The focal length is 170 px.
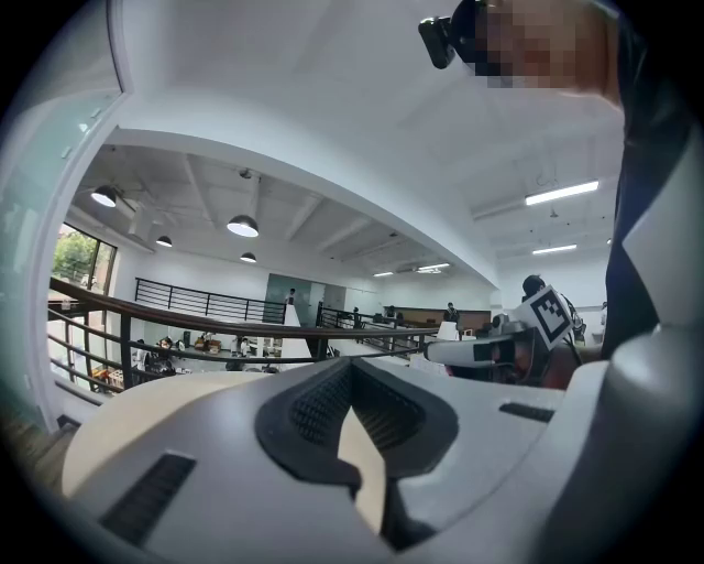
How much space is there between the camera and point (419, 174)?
7.112ft

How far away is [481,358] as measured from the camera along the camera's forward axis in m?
0.147

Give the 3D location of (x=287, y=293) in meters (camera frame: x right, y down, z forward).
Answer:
(-2.774, 0.601, 6.895)

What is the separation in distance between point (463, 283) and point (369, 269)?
431.4cm

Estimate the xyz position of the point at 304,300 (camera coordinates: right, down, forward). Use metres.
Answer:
(-2.126, 0.916, 7.215)

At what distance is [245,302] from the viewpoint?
5.788m

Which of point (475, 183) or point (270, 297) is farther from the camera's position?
point (270, 297)

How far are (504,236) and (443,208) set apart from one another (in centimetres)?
308.3

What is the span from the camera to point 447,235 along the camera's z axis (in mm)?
2346

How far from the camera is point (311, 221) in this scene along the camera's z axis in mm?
5057

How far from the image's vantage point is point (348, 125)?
1.490m

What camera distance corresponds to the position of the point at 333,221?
195.32 inches

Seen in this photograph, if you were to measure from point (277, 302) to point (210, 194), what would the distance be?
4.658m

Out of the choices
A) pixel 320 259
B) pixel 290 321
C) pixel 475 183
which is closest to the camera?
pixel 475 183

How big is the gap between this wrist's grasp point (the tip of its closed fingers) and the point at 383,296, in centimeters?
760.0

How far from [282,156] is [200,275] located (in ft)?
20.595

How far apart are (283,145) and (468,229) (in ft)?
11.959

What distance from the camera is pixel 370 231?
5.170 metres

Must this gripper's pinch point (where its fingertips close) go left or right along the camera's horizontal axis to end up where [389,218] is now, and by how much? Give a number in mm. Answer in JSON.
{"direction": "right", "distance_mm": 406}

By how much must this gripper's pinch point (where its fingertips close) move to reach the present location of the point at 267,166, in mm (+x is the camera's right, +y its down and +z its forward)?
(-658, -930, 951)

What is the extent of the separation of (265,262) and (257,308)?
187.4 cm

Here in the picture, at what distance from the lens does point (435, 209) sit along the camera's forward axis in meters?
2.255

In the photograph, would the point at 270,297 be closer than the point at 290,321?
No

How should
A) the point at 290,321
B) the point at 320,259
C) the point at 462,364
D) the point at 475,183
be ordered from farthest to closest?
the point at 320,259 > the point at 290,321 > the point at 475,183 > the point at 462,364

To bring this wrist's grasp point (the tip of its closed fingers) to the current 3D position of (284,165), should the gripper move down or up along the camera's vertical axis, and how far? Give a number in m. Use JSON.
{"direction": "up", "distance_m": 0.920}

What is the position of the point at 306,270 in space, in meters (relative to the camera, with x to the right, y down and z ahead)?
(-1.941, -0.397, 6.938)
